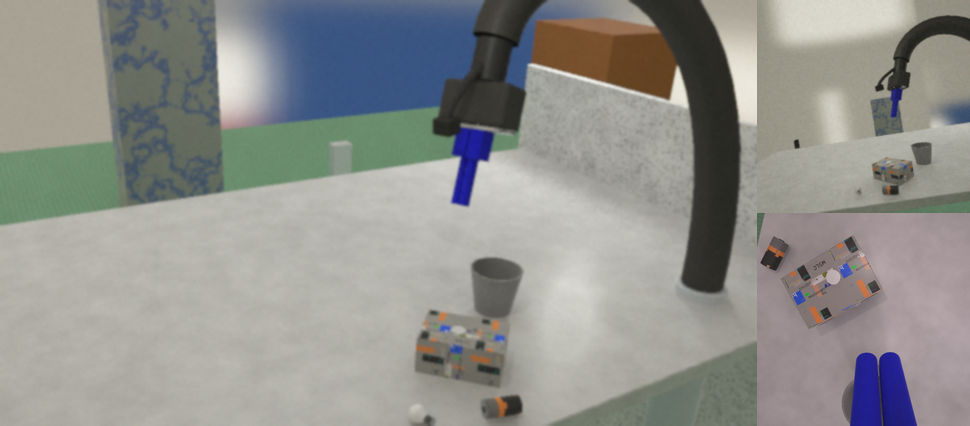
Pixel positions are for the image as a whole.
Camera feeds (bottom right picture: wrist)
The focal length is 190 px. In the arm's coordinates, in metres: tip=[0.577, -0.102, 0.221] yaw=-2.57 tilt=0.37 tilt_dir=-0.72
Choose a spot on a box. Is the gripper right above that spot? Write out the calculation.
Box: at (827, 295)
Spot straight below the gripper: (885, 325)
Gap right in the image ≈ -0.082 m
Gap up in the image ≈ 0.050 m
Image right, in the arm's axes = (cos(yaw), sin(yaw)) = (cos(-2.57), sin(-2.57)) = (-0.841, -0.541)
Image up, in the arm's axes = (-sin(yaw), cos(yaw)) = (0.541, -0.841)
Move = gap right × image right + gap up × image up = -0.082 × (-0.841, -0.541) + 0.050 × (0.541, -0.841) = (0.096, 0.002) m
New position = tip + move = (0.577, -0.102) + (0.096, 0.002) = (0.673, -0.100) m
Length of the move = √(0.096² + 0.002²) = 0.096 m
Lined up (within 0.02 m)? 0.096 ≥ 0.02, so no
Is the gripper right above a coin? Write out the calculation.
Coin: at (833, 277)
Spot straight below the gripper: (885, 325)
Gap right in the image ≈ -0.072 m
Gap up in the image ≈ 0.077 m
Image right, in the arm's axes = (cos(yaw), sin(yaw)) = (cos(-2.57), sin(-2.57)) = (-0.841, -0.541)
Image up, in the arm's axes = (-sin(yaw), cos(yaw)) = (0.541, -0.841)
Move = gap right × image right + gap up × image up = -0.072 × (-0.841, -0.541) + 0.077 × (0.541, -0.841) = (0.102, -0.026) m
New position = tip + move = (0.577, -0.102) + (0.102, -0.026) = (0.679, -0.128) m
Length of the move = √(0.102² + (-0.026)²) = 0.105 m
Lined up (within 0.02 m)? 0.105 ≥ 0.02, so no
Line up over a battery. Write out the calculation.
Battery: at (774, 253)
Spot straight below the gripper: (885, 325)
Gap right in the image ≈ -0.179 m
Gap up in the image ≈ 0.122 m
Image right, in the arm's axes = (cos(yaw), sin(yaw)) = (cos(-2.57), sin(-2.57)) = (-0.841, -0.541)
Image up, in the arm's axes = (-sin(yaw), cos(yaw)) = (0.541, -0.841)
Move = gap right × image right + gap up × image up = -0.179 × (-0.841, -0.541) + 0.122 × (0.541, -0.841) = (0.217, -0.006) m
New position = tip + move = (0.577, -0.102) + (0.217, -0.006) = (0.794, -0.108) m
Length of the move = √(0.217² + (-0.006)²) = 0.217 m
Already lined up (within 0.02 m)? 0.217 ≥ 0.02, so no
